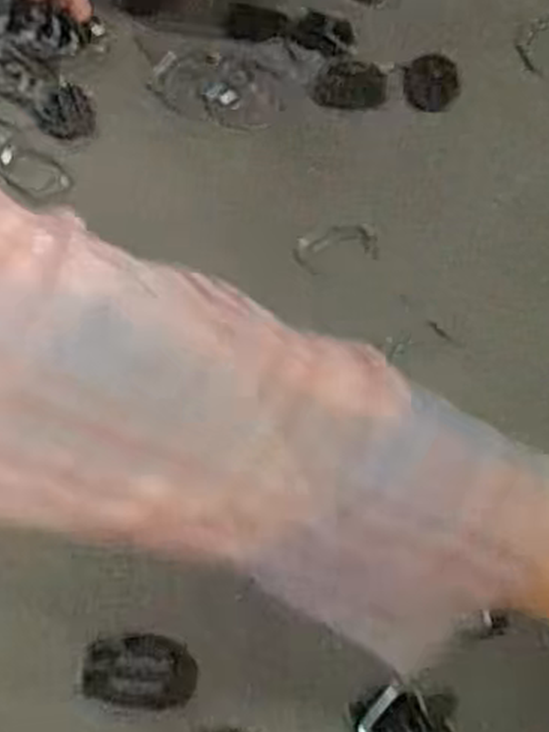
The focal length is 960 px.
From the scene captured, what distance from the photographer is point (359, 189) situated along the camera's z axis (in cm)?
44.8

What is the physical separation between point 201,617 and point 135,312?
18.0 centimetres

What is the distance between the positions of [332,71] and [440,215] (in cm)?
10.2

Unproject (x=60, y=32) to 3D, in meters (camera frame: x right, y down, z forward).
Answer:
(-0.113, -0.178, 0.511)

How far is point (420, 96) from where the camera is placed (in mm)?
466

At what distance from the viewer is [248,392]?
22.1cm

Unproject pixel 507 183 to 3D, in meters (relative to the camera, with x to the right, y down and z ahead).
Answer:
(0.109, -0.086, 0.439)

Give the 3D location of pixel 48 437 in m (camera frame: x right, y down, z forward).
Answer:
(-0.047, 0.015, 0.209)

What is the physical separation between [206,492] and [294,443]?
2.3 cm

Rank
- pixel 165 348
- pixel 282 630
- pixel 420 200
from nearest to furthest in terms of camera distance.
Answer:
pixel 165 348 < pixel 282 630 < pixel 420 200

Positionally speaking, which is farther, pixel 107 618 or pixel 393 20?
pixel 393 20

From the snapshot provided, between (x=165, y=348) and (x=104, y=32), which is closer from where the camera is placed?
(x=165, y=348)

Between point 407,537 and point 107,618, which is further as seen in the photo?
point 107,618

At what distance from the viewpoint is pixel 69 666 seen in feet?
1.188

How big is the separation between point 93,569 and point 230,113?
9.21 inches

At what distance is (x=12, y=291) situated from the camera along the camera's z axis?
0.671 feet

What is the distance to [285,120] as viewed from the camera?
473 mm

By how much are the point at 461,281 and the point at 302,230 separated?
78 mm

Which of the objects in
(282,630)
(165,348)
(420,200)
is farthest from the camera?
(420,200)

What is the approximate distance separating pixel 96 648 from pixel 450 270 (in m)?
0.211

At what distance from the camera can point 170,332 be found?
0.216 meters

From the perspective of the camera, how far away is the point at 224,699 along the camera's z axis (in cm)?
34.8

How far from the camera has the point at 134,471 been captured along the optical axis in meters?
0.216
